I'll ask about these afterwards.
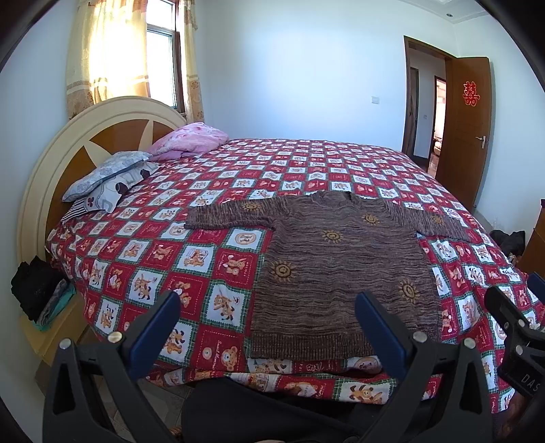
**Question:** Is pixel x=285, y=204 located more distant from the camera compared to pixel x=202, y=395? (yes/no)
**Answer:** yes

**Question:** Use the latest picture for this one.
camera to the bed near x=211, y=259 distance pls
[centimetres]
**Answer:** around 44 centimetres

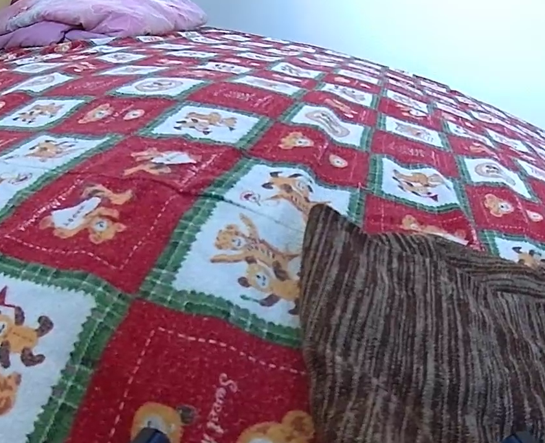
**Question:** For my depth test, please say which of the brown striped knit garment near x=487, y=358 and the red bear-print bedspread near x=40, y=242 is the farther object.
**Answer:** the red bear-print bedspread

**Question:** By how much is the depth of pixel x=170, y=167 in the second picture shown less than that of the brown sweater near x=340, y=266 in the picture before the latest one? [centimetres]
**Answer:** 15 centimetres

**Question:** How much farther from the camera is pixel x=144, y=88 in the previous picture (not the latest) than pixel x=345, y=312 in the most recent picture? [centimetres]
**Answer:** 97 centimetres

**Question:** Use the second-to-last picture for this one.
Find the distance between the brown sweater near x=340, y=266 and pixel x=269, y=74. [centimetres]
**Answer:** around 244 centimetres

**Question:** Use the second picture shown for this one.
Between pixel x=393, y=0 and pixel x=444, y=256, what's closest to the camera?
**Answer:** pixel x=444, y=256

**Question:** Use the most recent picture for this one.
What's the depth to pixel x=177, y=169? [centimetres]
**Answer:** around 25 centimetres

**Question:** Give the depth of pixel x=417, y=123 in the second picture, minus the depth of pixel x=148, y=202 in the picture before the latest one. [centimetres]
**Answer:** -20 centimetres

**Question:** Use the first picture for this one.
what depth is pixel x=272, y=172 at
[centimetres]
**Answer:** around 89 centimetres

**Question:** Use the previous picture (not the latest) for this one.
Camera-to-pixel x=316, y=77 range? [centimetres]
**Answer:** around 186 centimetres

